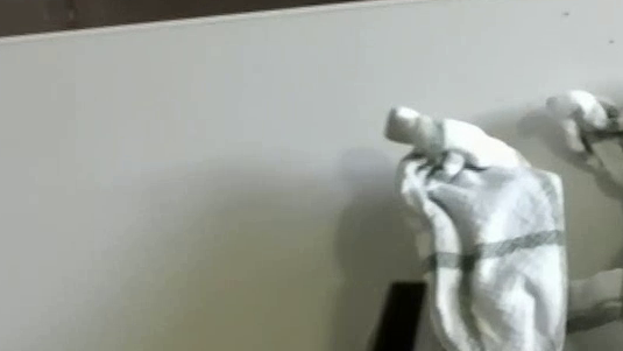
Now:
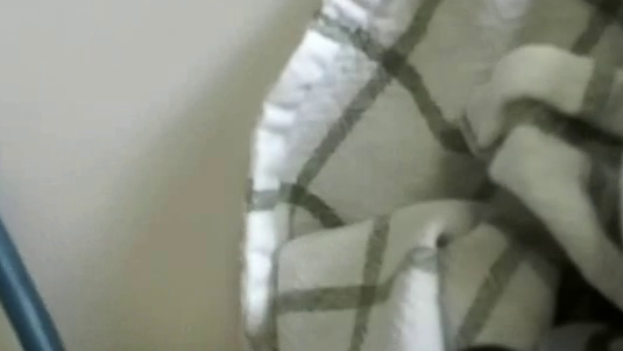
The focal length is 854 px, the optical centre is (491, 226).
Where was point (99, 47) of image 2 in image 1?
out of view
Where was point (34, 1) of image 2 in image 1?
out of view
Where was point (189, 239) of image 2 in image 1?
out of view
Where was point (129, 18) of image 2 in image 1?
out of view
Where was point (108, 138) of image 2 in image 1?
out of view
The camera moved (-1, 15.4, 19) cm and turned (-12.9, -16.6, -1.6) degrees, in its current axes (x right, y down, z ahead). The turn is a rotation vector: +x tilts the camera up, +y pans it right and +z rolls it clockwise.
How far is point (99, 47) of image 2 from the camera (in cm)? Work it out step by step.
In image 1: out of view, so can't triangulate
Depth by eye ≈ 19.8 cm
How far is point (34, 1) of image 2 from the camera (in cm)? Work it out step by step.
In image 1: out of view, so can't triangulate
Depth by eye ≈ 19.8 cm
